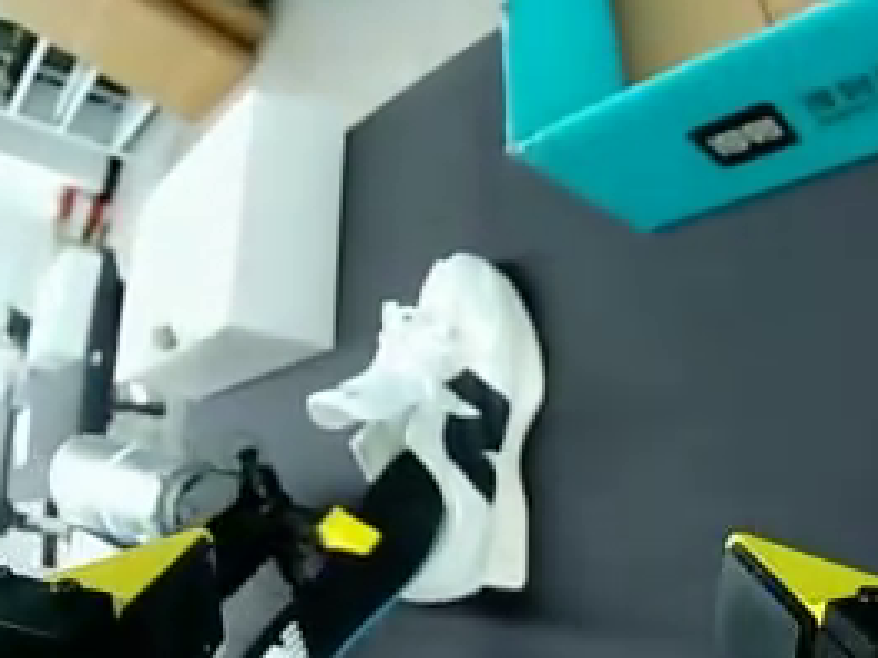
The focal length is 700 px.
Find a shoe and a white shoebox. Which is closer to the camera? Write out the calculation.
Shoe: at (450, 387), depth ≈ 54.0 cm
White shoebox: at (227, 304), depth ≈ 70.0 cm
Depths: 54.0 < 70.0
Closer: shoe
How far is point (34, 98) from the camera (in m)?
4.386
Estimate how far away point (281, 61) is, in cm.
311.6
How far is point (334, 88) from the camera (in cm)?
263.3
